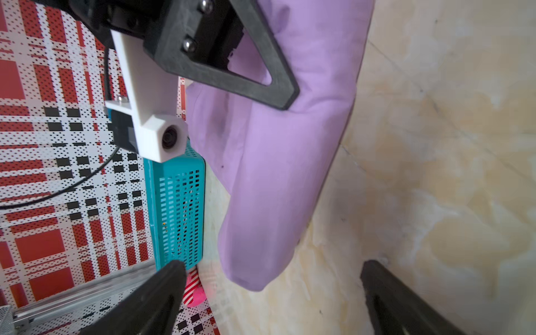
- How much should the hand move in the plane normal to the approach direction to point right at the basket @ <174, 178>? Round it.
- 19 cm left and 10 cm down.
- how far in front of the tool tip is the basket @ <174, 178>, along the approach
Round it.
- About 25 cm.
